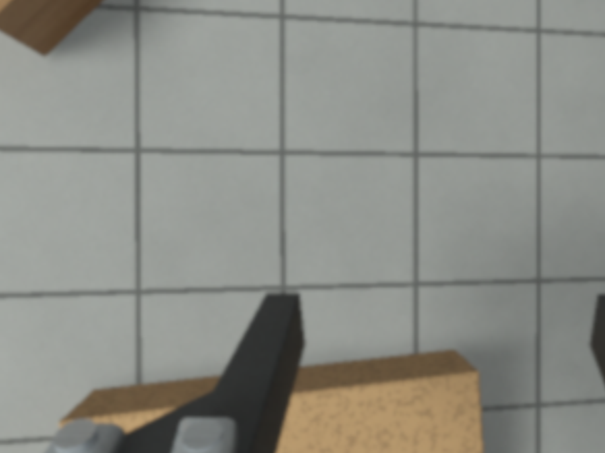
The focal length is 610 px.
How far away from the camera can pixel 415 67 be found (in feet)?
0.618

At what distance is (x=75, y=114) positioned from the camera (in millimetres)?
189

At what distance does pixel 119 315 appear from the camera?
7.53 inches

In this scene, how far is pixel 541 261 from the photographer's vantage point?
0.627 feet

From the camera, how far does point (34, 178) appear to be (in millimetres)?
190

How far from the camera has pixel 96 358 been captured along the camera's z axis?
0.192 metres

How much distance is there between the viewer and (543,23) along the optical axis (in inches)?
7.40
